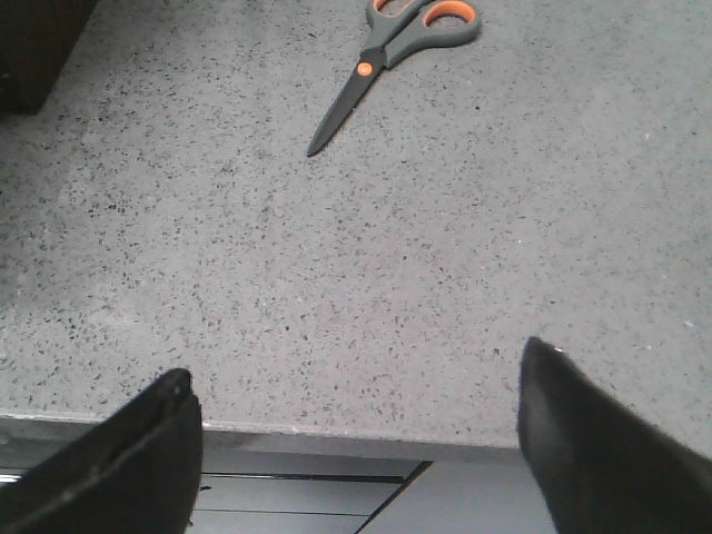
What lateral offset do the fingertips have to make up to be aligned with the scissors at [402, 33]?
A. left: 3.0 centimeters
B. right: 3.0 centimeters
B. right: 3.0 centimeters
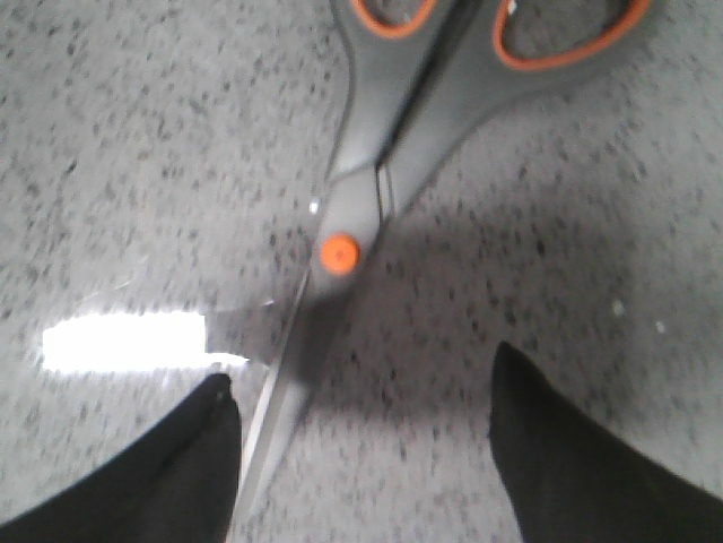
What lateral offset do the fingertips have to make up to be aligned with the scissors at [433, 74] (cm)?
right: 1.6 centimeters
